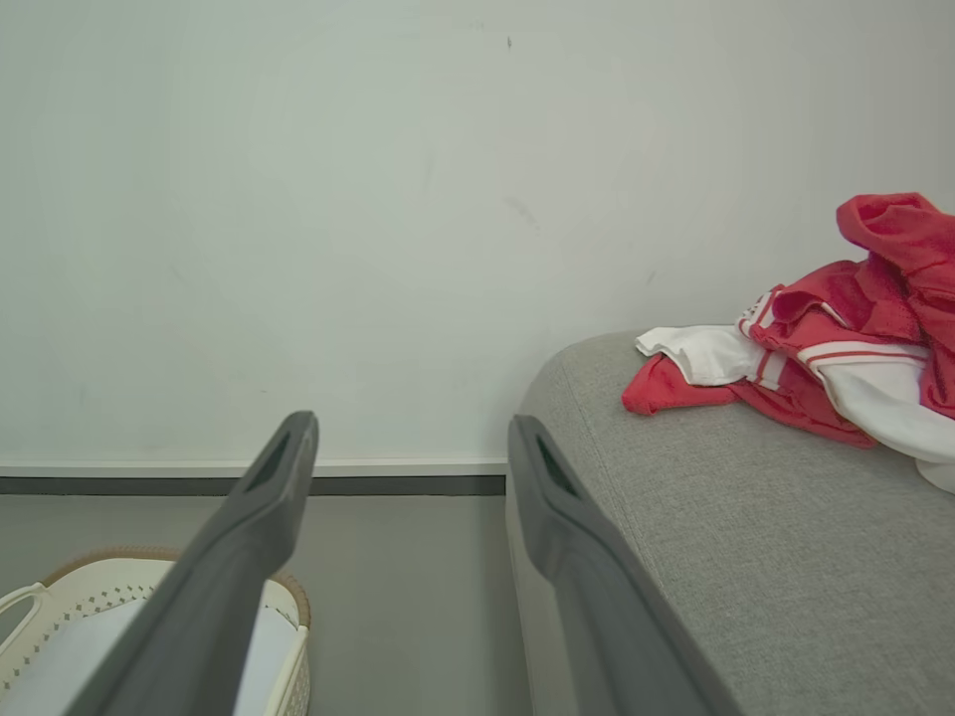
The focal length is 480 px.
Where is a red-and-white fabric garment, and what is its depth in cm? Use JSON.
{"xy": [894, 351], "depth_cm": 25.5}
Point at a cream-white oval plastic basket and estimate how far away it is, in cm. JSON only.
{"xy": [107, 580], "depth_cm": 51.6}
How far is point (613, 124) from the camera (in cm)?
50.1
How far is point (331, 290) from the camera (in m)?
0.61
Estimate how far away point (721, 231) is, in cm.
54.9
